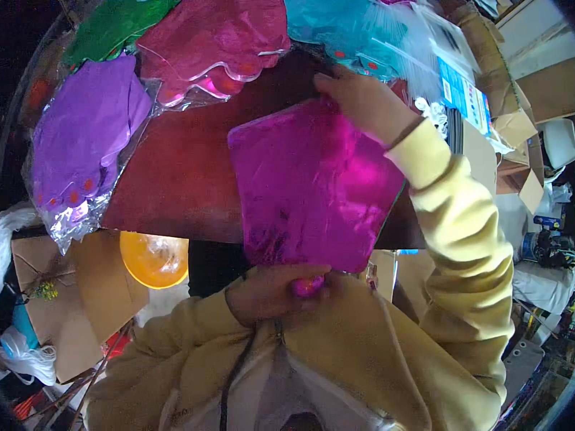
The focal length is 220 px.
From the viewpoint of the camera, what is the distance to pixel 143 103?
0.223 m

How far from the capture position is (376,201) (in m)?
0.286

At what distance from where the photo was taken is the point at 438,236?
0.190 metres

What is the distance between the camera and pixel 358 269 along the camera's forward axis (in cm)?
27.8

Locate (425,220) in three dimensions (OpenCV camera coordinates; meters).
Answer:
(0.152, 0.006, 0.209)

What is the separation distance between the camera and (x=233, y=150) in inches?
10.03

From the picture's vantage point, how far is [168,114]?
0.798ft

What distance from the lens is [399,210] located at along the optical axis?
0.292 metres

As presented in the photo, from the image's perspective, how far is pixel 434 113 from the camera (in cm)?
29.7

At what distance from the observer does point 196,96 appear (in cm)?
24.3
